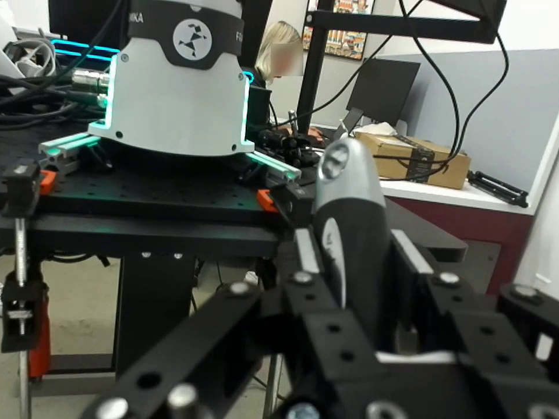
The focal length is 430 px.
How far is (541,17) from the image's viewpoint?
1.668 metres

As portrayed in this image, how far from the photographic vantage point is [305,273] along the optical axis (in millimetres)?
129

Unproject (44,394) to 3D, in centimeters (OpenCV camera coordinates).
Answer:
(-68.2, 53.7, 122.2)

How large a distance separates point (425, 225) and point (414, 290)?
1.175 ft

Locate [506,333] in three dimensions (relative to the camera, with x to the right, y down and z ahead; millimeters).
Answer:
(51, 28, 98)

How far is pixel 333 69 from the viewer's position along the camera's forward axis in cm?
318.7

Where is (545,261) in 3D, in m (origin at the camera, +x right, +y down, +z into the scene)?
(0.960, 0.189, 1.571)

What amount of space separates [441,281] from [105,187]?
0.312 meters

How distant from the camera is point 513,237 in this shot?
160.6 centimetres

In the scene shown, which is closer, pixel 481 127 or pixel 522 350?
pixel 522 350

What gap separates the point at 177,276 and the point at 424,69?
2.192 m

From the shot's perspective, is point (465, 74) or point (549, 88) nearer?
point (549, 88)

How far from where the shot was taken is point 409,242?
154mm

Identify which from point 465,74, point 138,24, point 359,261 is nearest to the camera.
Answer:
point 359,261

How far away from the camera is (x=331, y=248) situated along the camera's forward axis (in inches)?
5.87

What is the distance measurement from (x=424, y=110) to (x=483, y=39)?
1784 millimetres

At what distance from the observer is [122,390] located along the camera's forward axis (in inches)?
3.21

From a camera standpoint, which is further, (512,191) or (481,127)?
(481,127)

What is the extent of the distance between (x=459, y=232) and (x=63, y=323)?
1.466 m

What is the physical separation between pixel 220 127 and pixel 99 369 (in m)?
1.096

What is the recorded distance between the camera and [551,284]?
1.541 metres

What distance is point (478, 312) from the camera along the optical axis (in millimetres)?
106

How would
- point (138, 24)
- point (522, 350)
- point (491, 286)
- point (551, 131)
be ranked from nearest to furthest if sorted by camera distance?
point (522, 350) → point (138, 24) → point (551, 131) → point (491, 286)
